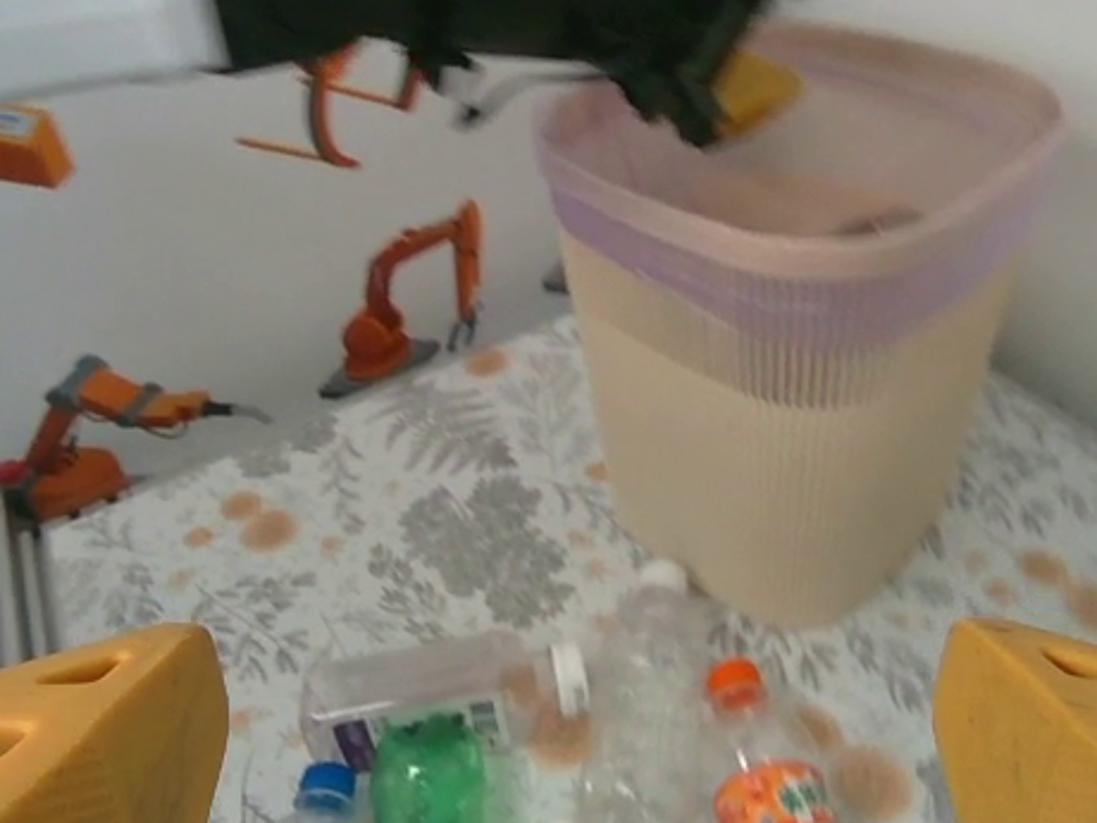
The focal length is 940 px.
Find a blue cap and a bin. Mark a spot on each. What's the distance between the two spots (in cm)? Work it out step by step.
Blue cap: at (325, 776), depth ≈ 50.2 cm
Bin: at (792, 287), depth ≈ 42.0 cm
Difference in the image plane ≈ 34.7 cm
Depth difference = 50.2 - 42.0 = 8.2 cm
Distance = √(difference in the image plane² + depth difference²) = √(34.7² + 8.2²) = 35.7 cm
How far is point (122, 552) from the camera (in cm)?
69.8
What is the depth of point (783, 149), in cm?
65.6
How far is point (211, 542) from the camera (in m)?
0.699
